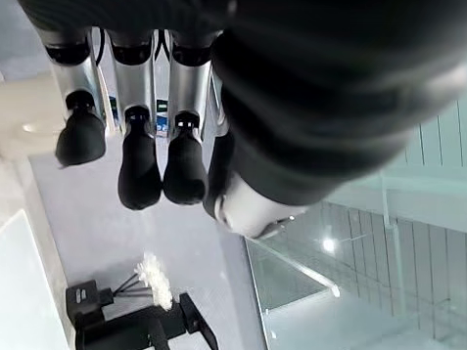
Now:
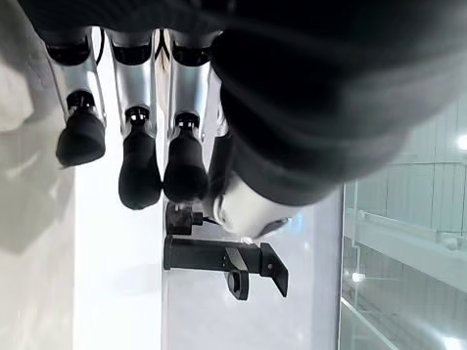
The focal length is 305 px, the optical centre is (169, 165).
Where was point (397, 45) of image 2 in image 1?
on the gripper
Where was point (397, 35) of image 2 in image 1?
on the gripper
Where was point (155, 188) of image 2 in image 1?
on the gripper
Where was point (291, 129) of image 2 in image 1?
on the gripper
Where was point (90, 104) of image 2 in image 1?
on the gripper
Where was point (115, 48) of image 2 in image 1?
on the gripper
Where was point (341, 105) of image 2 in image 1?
on the gripper
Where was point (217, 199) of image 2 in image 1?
on the gripper
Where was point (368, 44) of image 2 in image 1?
on the gripper
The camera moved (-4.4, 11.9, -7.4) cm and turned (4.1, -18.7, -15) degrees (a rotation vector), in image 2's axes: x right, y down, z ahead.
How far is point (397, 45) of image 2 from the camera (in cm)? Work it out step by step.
Same point in image 1: it moves with the camera, so can't triangulate
Depth ~ 4.6 cm
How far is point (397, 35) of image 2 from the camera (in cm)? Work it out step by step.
Same point in image 1: it moves with the camera, so can't triangulate
Depth ~ 4.5 cm
